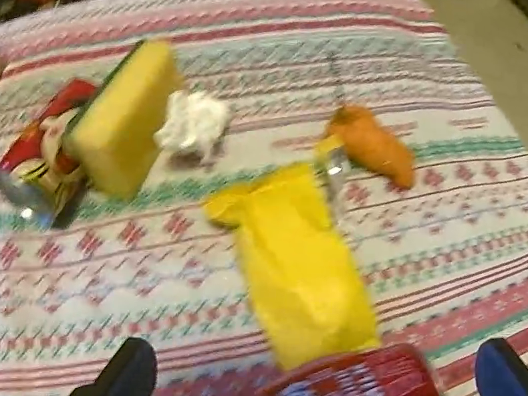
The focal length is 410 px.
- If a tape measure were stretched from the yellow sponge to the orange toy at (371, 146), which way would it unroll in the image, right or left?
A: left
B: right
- B
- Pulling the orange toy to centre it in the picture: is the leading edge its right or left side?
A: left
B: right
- A
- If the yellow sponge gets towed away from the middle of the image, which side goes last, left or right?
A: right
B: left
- A
